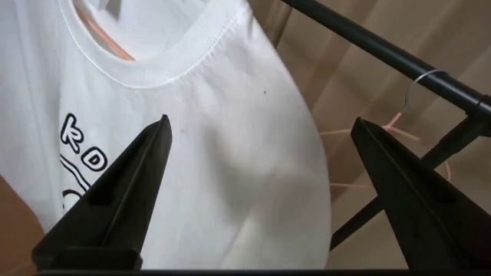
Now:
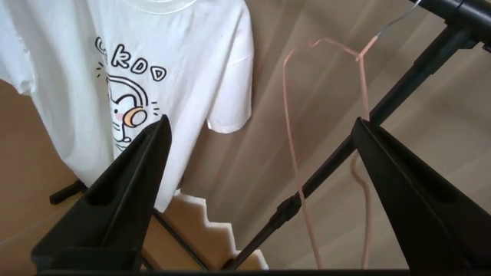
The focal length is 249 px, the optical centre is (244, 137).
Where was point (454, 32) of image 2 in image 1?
[475, 124]
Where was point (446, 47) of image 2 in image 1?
[467, 134]
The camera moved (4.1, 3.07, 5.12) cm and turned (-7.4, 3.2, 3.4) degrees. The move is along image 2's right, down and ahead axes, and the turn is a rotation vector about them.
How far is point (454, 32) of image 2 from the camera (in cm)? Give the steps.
In image 1: (475, 124)
Lens distortion: small
With the camera's turn undone = (475, 124) rotated by (7.4, -3.2, -3.4) degrees = (452, 80)
Parallax in y = 80 - 32 = 48 px
Pixels from centre = 80 - 137 = -57 px
Depth = (focal length * move down - pixels from centre * move ahead) / parallax = (249 * 3.07 - (-57) * 5.12) / 48 = (764.43 - (-291.84)) / 48 = 1056.27 / 48 = 22.0 cm
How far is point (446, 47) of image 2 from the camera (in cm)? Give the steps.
In image 1: (467, 134)
Lens distortion: small
With the camera's turn undone = (467, 134) rotated by (7.4, -3.2, -3.4) degrees = (444, 90)
Parallax in y = 90 - 47 = 43 px
Pixels from centre = 90 - 137 = -47 px
Depth = (focal length * move down - pixels from centre * move ahead) / parallax = (249 * 3.07 - (-47) * 5.12) / 43 = (764.43 - (-240.64)) / 43 = 1005.07 / 43 = 23.4 cm
